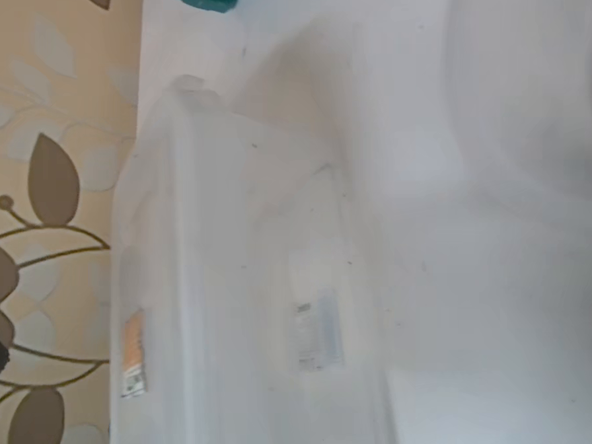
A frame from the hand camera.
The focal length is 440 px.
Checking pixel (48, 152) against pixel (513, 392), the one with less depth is pixel (513, 392).
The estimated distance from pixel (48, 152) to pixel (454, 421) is 612mm.
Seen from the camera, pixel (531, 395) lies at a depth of 127mm.
